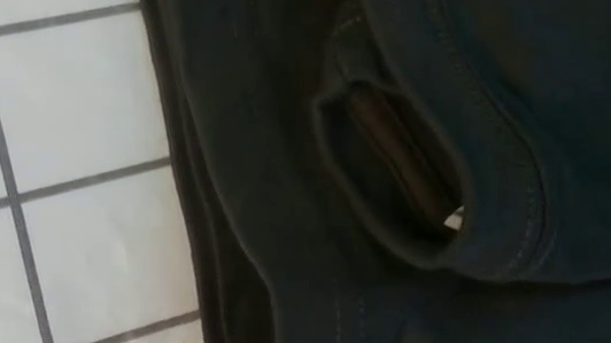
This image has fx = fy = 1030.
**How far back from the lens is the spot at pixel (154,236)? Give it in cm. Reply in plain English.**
That's 25.7 centimetres.

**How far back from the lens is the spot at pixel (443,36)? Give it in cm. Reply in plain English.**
That's 25.1 centimetres.

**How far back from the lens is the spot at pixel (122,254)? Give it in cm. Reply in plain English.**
That's 25.4 centimetres.

